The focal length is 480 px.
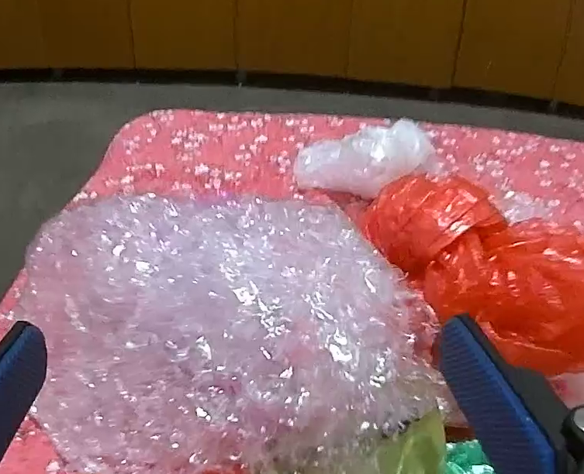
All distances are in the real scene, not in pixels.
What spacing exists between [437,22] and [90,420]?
1.591 metres

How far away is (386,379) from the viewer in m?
0.121

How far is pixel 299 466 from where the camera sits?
12.3 centimetres

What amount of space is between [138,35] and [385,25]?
858 millimetres

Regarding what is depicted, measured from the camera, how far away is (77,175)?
1.216m

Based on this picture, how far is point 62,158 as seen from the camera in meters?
1.274

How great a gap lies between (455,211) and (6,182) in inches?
52.39

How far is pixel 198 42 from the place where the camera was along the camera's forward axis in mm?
1531

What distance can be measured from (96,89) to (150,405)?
1743 millimetres

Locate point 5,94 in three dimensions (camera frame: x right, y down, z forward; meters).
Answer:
(-1.135, -0.547, 1.595)

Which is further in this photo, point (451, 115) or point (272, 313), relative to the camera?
point (451, 115)

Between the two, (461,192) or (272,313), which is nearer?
(272,313)

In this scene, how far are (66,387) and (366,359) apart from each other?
0.108 metres

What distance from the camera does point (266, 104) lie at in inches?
60.92

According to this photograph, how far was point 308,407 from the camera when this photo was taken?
0.122 meters

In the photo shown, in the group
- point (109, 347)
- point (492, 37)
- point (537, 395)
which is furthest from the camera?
point (492, 37)

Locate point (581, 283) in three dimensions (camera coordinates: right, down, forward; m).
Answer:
(0.099, 0.018, 0.142)

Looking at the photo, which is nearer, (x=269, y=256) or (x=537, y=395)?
(x=537, y=395)

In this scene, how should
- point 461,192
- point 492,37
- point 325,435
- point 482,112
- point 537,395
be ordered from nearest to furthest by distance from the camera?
point 537,395 < point 325,435 < point 461,192 < point 492,37 < point 482,112

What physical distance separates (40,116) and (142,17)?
0.501 meters

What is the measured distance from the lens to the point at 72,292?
16.3 cm

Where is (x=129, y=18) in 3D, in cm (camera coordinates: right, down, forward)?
(-56.0, -75.8, 148.0)

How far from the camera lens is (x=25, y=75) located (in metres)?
1.687
